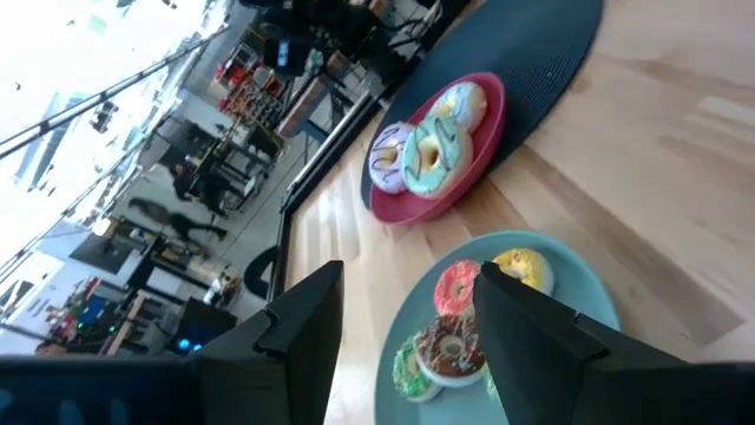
- the pink donut at x=454, y=285 approach depth from the gripper tips: 0.16 meters
- the yellow donut at x=520, y=261 approach depth from the gripper tips: 0.13 meters
- the green donut at x=413, y=384 approach depth from the gripper tips: 0.12 meters
- the pale lilac-iced donut at x=386, y=152 approach depth from the gripper tips: 0.38 meters
- the grey-green plate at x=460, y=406 approach depth from the gripper tips: 0.10 meters
- the yellow donut at x=520, y=261 lateral side relative to the gripper: right
- the grey-green plate alignment move from the gripper axis: right by 0.04 meters and down by 0.15 meters
- hand lateral shift for the pink donut at x=454, y=285: right by 0.05 meters
